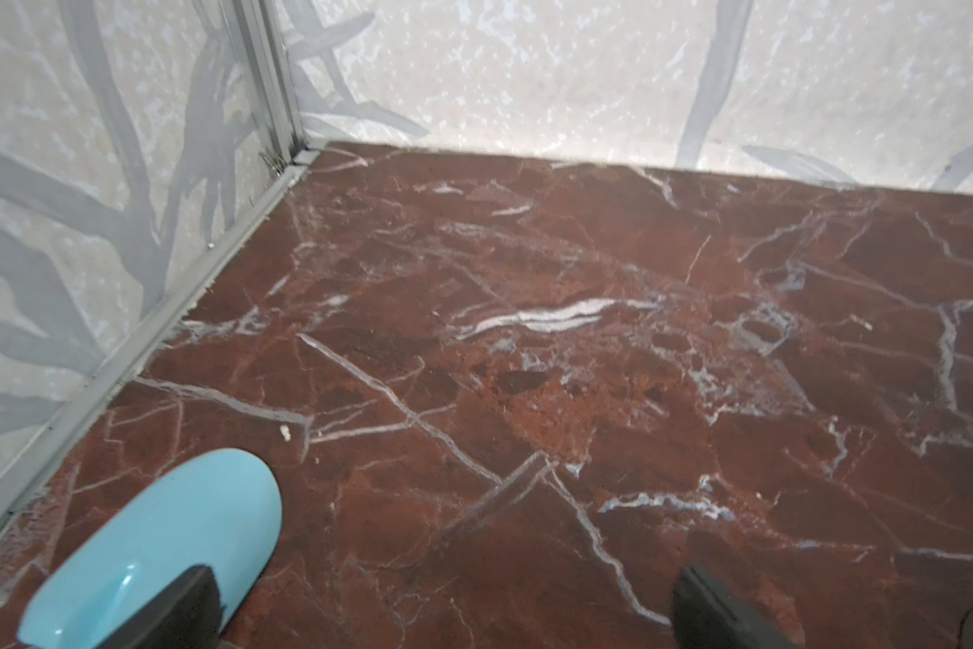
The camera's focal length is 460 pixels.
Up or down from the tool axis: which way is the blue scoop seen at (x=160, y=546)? Move the gripper down.
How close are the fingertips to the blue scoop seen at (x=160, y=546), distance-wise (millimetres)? Something like 138 millimetres.
